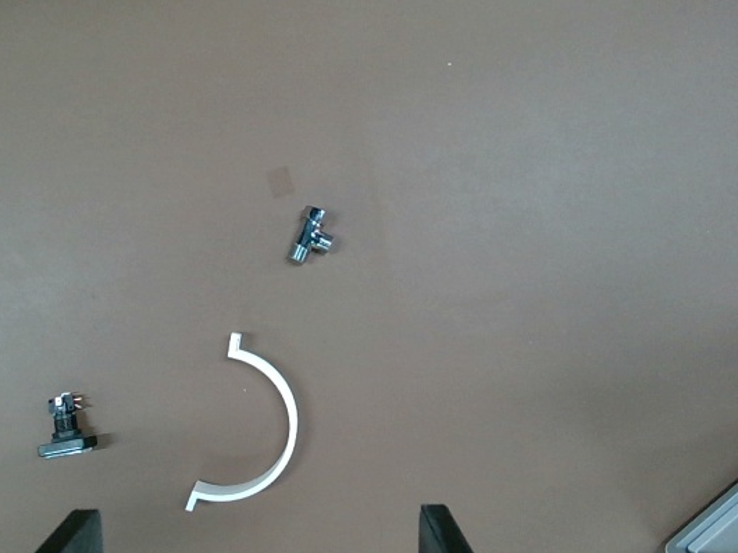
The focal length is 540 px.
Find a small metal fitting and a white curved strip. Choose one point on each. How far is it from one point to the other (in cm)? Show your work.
Small metal fitting: at (313, 239), depth: about 54.5 cm
White curved strip: at (205, 491), depth: about 56.0 cm
Gap across the image: about 28.3 cm
Depth gap = 56.0 - 54.5 = 1.5 cm
Total distance = sqrt(gap across the image^2 + depth gap^2) = sqrt(28.3^2 + 1.5^2) = 28.3 cm
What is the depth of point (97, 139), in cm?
56.4
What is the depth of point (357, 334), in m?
0.56
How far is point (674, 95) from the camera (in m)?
0.55
